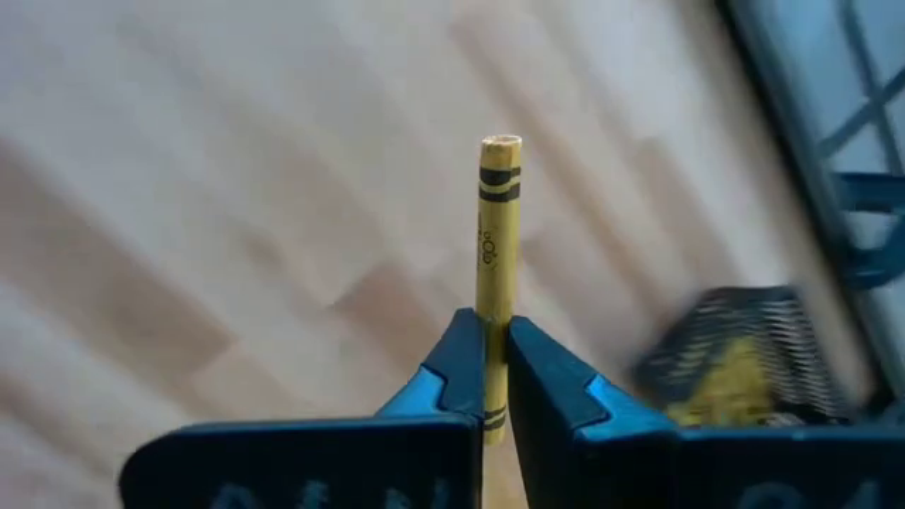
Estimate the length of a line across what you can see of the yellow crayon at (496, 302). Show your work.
True size ~ 6.5 cm
Endpoints: (493, 444), (500, 136)
Apparent size = sqrt((500 - 493)**2 + (444 - 136)**2) = 308 px
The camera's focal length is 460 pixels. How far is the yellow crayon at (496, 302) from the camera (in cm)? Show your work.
Distance from the camera = focal length * true size / apparent size = 460 * 6.5 / 308 = 9.7 cm
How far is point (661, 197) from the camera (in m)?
0.284
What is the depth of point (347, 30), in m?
0.209
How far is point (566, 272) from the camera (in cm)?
27.2
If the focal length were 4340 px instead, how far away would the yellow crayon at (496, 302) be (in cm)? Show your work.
Distance from the camera = focal length * true size / apparent size = 4340 * 6.5 / 308 = 91.6 cm
